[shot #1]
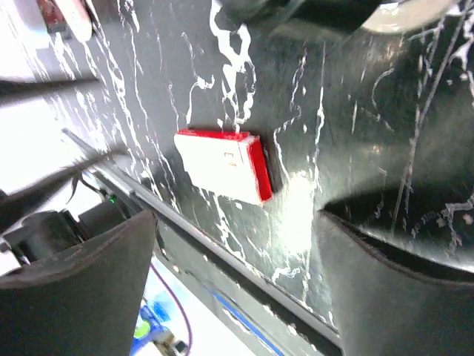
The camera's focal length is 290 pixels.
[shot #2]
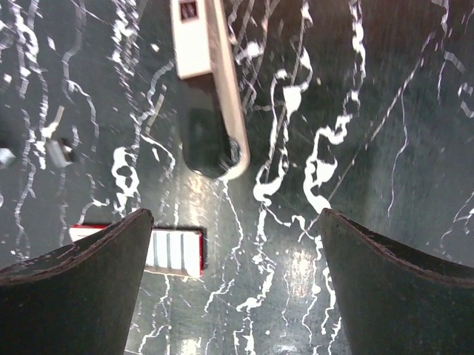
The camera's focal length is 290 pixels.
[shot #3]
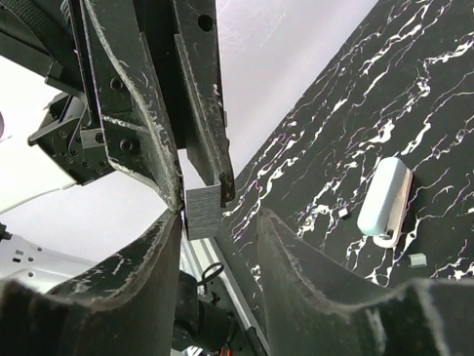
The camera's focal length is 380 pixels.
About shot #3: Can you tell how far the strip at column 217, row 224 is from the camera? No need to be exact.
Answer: 13 centimetres
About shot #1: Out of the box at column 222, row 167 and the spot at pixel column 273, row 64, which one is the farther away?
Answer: the box at column 222, row 167
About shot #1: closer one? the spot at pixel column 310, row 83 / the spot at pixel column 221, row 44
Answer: the spot at pixel column 310, row 83
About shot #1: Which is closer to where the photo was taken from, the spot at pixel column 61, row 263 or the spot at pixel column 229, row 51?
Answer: the spot at pixel column 61, row 263
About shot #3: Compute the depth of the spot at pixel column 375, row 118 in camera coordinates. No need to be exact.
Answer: 58 centimetres
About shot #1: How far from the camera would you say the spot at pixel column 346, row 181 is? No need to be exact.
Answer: 13 centimetres
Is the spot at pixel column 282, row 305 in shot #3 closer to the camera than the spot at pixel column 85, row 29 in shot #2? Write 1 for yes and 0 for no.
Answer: 1
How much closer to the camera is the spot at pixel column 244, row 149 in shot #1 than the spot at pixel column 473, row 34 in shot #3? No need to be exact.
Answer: 37 centimetres
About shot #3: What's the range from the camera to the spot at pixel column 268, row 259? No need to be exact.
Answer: 10 centimetres
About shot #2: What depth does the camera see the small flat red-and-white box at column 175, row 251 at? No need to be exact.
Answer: 25 centimetres
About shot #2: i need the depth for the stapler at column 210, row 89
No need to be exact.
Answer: 18 centimetres
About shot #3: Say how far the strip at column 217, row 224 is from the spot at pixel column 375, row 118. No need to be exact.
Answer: 50 centimetres
